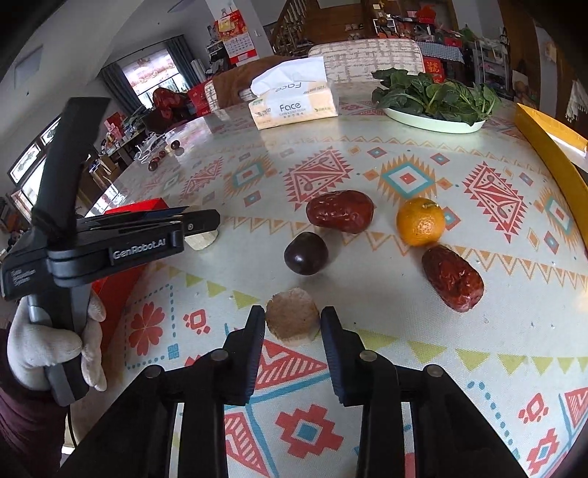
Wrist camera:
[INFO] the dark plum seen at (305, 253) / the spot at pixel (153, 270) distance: 17.9 centimeters.
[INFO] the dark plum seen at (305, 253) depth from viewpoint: 14.0 centimeters.
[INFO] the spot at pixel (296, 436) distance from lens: 9.3 centimeters.
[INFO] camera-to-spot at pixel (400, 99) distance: 22.0 centimeters.
